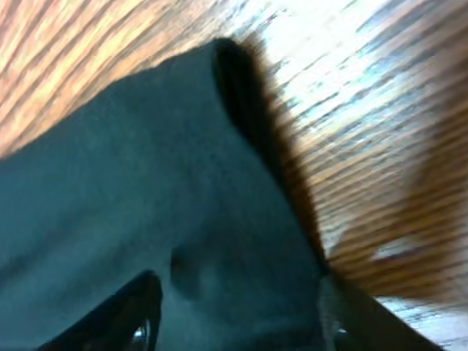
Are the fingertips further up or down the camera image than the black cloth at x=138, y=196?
Down
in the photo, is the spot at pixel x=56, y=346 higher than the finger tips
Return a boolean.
False
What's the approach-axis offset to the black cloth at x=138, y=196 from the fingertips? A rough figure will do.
1in
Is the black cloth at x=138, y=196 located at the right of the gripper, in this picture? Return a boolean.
False
